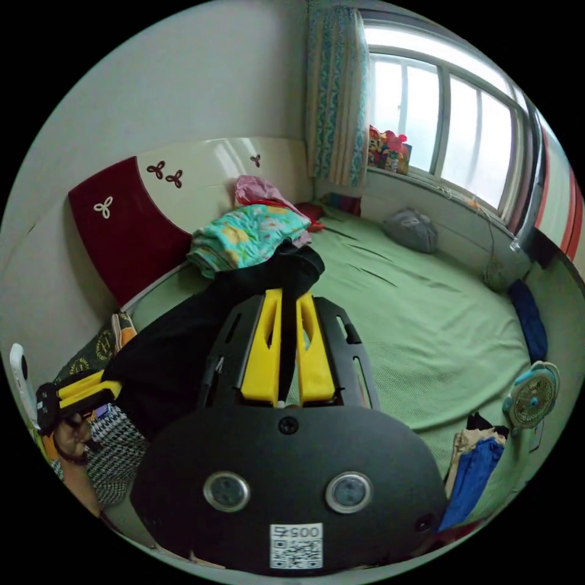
**Depth of the surface at [282, 158] from the viewer?
1. 0.98m
2. 0.47m**
1

**What is the distance between the camera and the surface at [428, 178]?
1. 1.35m
2. 2.84m
3. 1.96m
4. 0.94m**
4

**Can you measure the surface at [428, 178] to the surface at [177, 221]?
1. 1.10m
2. 1.77m
3. 2.87m**
2

**quick check: the surface at [405, 192] or the surface at [177, 221] closer to cam?
1. the surface at [177, 221]
2. the surface at [405, 192]**
1

**The surface at [405, 192] to the surface at [161, 304], how far?
1. 1.67m
2. 2.55m**
1

**Not the pixel distance, the real one: how far is the surface at [282, 158] from the surface at [222, 156]?
1. 0.24m
2. 0.51m**
2

**Check: the surface at [161, 304] nearer than 1.2m to camera?
1. No
2. Yes**
2

